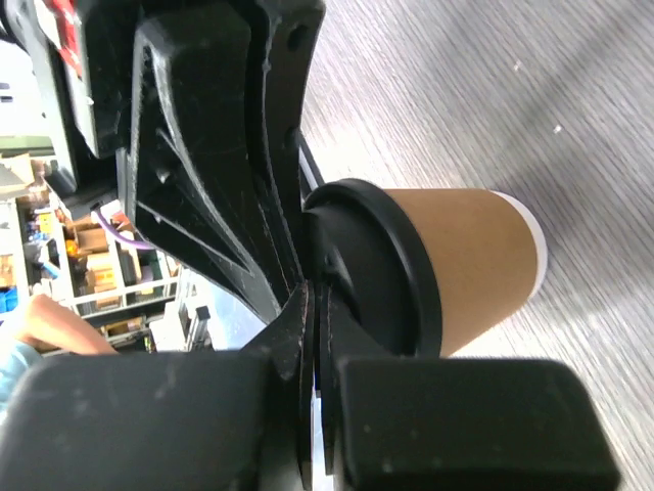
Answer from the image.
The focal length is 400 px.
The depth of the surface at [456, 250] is 141 millimeters.
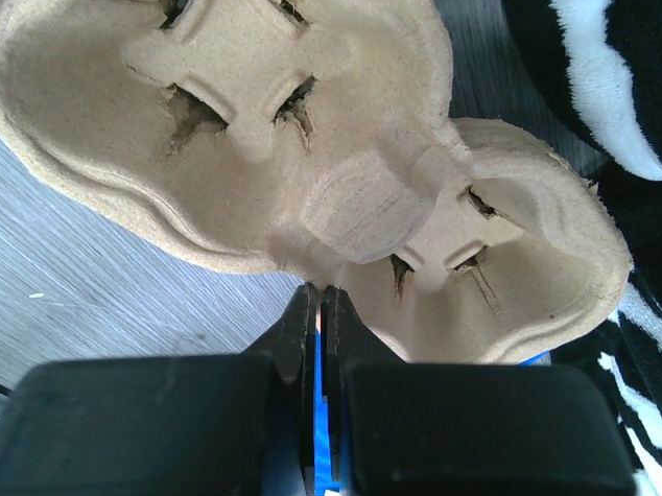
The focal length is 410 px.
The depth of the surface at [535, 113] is 175 millimeters.
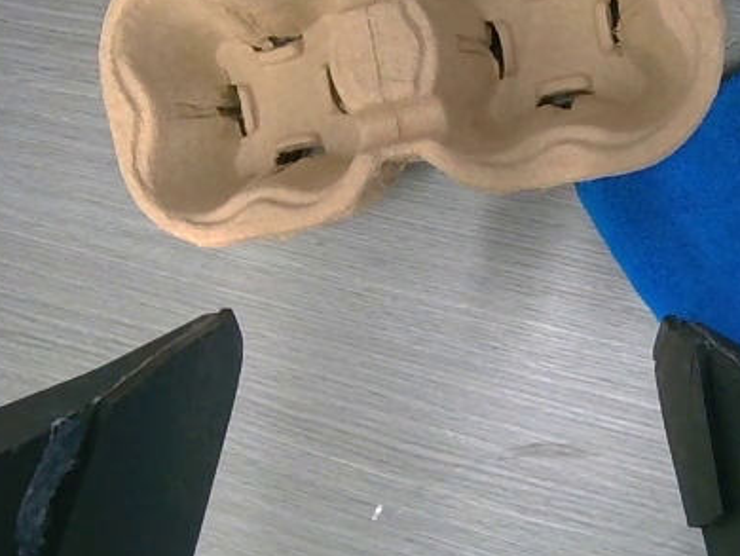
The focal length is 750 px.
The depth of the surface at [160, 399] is 117 millimeters.
